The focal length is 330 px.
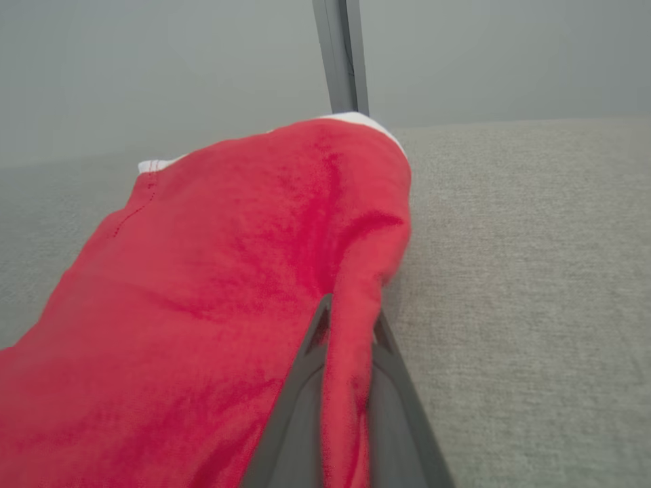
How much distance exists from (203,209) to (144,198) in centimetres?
6.2

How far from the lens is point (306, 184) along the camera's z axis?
122 millimetres

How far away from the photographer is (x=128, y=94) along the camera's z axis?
668 millimetres

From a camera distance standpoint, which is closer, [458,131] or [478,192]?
[478,192]

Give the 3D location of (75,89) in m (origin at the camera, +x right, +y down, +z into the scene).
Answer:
(-0.487, -0.301, 0.683)

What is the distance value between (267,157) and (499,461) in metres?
0.124

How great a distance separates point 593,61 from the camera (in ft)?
1.533

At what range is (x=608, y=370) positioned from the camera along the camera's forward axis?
9.6 centimetres

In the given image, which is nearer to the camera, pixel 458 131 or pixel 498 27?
pixel 458 131

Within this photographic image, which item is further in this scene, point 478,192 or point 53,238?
point 53,238

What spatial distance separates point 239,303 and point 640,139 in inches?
10.50

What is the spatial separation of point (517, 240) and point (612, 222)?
0.047 meters

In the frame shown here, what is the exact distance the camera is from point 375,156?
0.117 m

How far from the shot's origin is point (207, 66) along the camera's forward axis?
603 millimetres

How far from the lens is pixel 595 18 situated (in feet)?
1.433

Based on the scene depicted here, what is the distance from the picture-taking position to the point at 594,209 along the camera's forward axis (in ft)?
0.510

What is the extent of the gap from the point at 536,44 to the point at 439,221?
0.477 metres

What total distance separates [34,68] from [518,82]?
0.870 metres

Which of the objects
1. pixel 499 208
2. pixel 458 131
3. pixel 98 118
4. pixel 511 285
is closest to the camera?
pixel 511 285

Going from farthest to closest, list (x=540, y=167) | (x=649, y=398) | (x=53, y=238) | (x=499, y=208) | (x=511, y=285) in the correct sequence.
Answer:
(x=53, y=238) > (x=540, y=167) > (x=499, y=208) > (x=511, y=285) > (x=649, y=398)

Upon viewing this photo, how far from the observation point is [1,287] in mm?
187

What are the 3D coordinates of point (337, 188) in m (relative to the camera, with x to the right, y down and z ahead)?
(0.004, -0.019, 0.115)

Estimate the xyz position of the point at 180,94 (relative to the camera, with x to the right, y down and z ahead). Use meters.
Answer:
(-0.266, -0.274, 0.647)
